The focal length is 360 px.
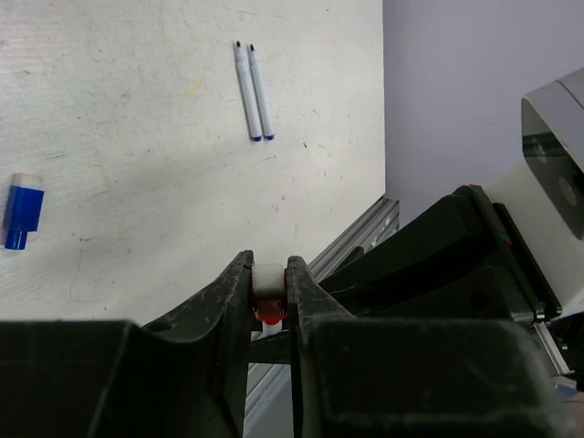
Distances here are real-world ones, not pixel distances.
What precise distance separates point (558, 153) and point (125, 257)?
0.246 metres

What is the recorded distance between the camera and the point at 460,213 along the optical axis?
0.141 metres

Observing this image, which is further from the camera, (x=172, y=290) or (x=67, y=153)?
(x=172, y=290)

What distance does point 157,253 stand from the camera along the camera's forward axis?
272 mm

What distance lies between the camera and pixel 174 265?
0.942 feet

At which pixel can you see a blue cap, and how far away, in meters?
(20, 212), 0.182 meters

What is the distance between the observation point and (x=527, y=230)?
13.8cm

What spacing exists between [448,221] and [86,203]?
0.206 meters

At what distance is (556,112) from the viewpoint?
0.344 ft

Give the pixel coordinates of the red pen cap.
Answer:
(269, 313)

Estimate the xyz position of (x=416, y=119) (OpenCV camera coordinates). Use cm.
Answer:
(23.9, -18.8, 64.8)

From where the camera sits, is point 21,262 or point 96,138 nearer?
point 21,262

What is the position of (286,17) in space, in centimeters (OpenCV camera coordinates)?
(0.2, -20.9, 36.3)

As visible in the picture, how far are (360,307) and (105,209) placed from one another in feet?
0.566

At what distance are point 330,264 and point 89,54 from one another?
1.318 feet

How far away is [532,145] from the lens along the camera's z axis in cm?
12.6

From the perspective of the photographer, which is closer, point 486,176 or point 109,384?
point 109,384

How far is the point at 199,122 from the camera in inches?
11.35

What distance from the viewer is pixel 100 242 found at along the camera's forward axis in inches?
9.17
